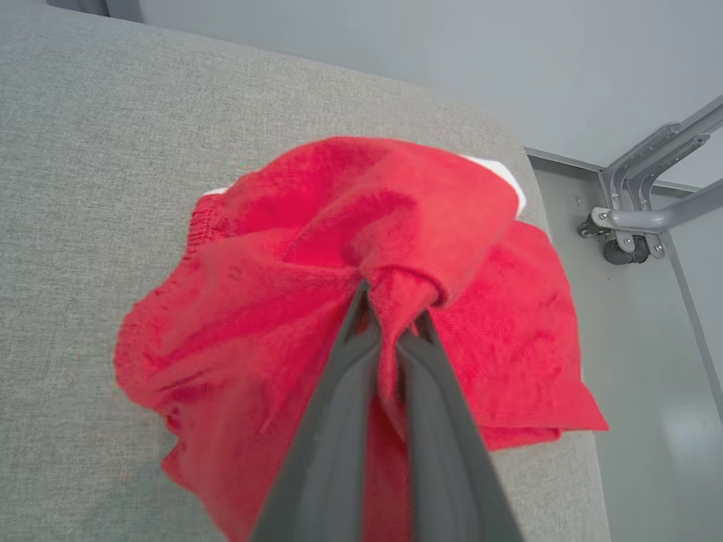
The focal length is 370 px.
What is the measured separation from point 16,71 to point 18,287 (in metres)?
0.145

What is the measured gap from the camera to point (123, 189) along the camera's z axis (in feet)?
0.693

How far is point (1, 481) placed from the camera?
0.506ft

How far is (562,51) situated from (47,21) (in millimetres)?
644

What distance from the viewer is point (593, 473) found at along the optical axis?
0.218 meters

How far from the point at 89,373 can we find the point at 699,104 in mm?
975

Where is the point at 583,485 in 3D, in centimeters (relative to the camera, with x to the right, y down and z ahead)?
(13.5, 13.2, 21.3)

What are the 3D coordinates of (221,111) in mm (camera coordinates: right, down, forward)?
(-93, -107, 251)

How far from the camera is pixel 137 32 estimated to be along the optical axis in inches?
10.59

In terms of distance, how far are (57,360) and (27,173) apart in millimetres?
105

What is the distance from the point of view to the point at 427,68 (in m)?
0.593

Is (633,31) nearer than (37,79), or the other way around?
(37,79)

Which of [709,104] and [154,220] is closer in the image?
[154,220]

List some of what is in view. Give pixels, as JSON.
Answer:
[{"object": "garment", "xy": [332, 300]}, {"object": "caster", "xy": [620, 253]}]

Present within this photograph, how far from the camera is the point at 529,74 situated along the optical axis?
1.965ft

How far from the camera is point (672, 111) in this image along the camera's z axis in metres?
0.656

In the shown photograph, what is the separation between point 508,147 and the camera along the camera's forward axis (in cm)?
33.0

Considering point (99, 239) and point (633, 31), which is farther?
point (633, 31)
